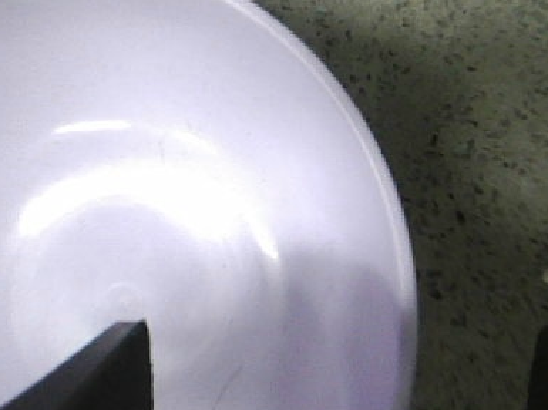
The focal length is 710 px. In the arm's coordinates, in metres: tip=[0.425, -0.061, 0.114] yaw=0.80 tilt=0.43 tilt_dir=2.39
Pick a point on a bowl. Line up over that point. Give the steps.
Bowl: at (124, 150)
Going straight down, the gripper lands at: (347, 352)
Error right in the picture ≈ -0.055 m
Error up in the picture ≈ 0.044 m
Picture right, in the arm's axes = (cos(yaw), sin(yaw)) = (cos(0.80), sin(0.80)) = (0.697, 0.717)
Picture up, in the arm's axes = (-sin(yaw), cos(yaw)) = (-0.717, 0.697)
Move = error right × picture right + error up × picture up = -0.055 × (0.697, 0.717) + 0.044 × (-0.717, 0.697) = (-0.070, -0.009) m
Goal = tip + move = (0.425, -0.061) + (-0.070, -0.009) = (0.355, -0.070) m
Distance to move = √((-0.070)² + (-0.009)²) = 0.071 m
Lined up already (within 0.02 m)? 0.071 ≥ 0.02, so no
